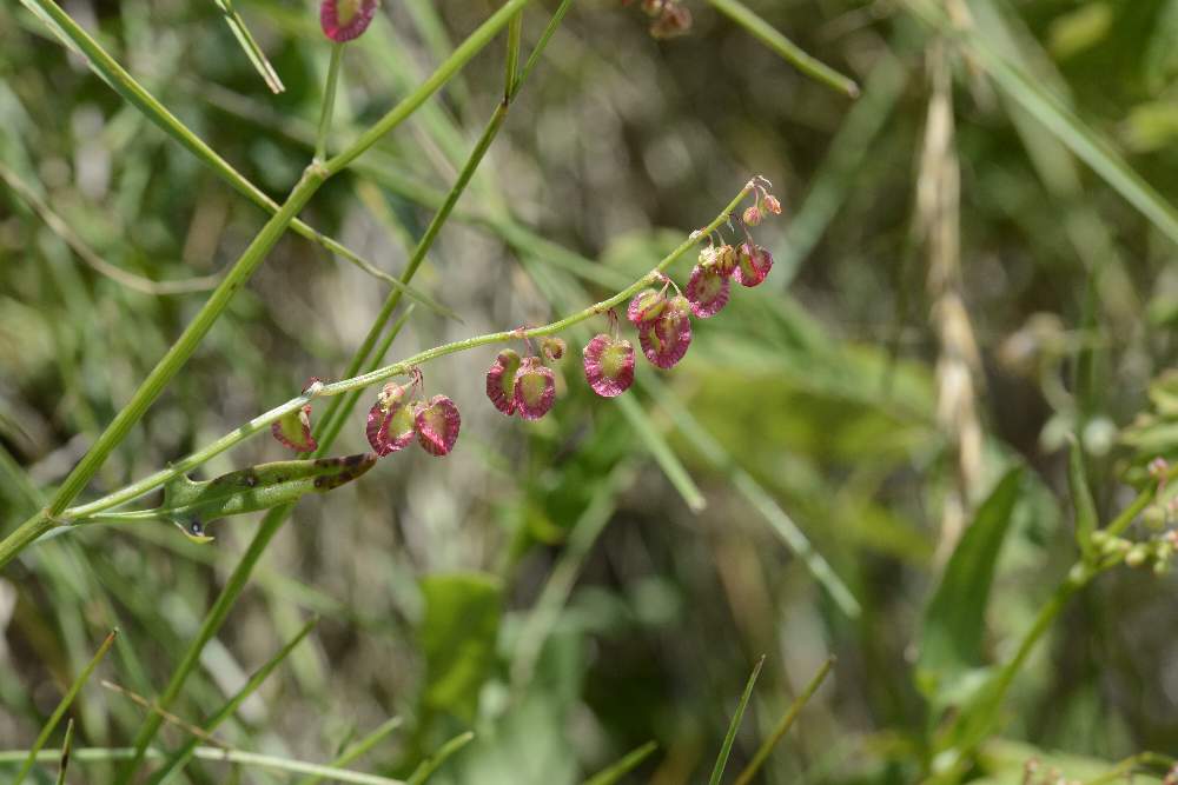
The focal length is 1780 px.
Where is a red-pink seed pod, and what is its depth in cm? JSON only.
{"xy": [390, 421], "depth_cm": 10.9}
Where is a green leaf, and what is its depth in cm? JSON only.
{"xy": [966, 594], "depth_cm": 14.7}
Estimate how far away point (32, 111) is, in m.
0.184
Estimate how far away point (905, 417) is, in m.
0.199
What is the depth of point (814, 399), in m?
0.195
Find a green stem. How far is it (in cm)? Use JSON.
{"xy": [395, 372], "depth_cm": 10.6}
